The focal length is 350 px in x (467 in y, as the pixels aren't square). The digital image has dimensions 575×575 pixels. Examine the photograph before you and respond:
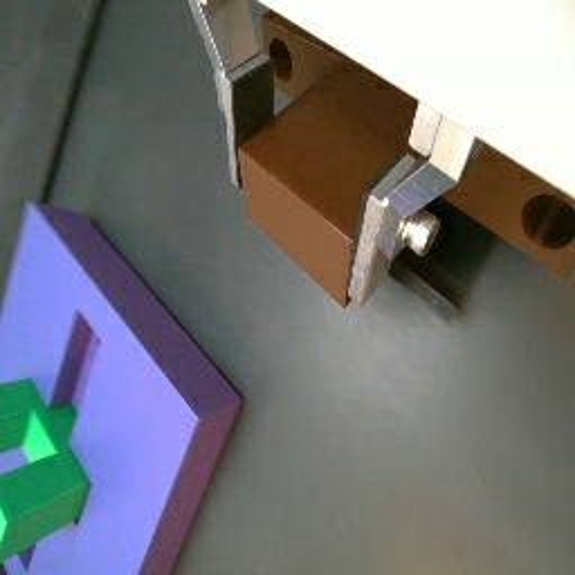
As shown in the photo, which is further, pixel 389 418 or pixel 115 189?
pixel 115 189

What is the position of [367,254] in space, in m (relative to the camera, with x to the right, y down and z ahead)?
(0.030, -0.009, 0.121)

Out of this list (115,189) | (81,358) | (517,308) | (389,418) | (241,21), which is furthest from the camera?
(115,189)

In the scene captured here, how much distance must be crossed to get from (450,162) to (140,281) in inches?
10.94

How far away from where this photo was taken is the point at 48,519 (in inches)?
9.80

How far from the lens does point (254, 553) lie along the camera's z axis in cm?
26.2

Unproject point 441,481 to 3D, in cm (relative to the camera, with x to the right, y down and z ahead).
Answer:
(9.5, 8.5, 20.6)

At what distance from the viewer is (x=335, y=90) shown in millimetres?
175

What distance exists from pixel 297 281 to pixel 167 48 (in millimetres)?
205

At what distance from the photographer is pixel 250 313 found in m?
0.268

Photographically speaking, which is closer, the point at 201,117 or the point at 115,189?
the point at 201,117

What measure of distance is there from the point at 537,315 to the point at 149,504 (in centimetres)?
25.3

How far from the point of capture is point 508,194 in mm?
155

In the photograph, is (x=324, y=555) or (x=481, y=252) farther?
(x=324, y=555)

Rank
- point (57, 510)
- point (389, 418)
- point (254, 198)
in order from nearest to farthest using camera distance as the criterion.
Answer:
point (254, 198), point (389, 418), point (57, 510)

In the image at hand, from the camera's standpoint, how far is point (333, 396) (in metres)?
0.237

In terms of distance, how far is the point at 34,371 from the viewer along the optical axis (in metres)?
0.305

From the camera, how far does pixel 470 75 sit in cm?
6.3

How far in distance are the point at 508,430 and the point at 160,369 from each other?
211 mm

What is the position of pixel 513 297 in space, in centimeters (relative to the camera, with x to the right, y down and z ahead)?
(12.8, 0.3, 19.2)

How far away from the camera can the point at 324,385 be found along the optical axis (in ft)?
0.787

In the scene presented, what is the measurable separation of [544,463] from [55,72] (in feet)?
1.548
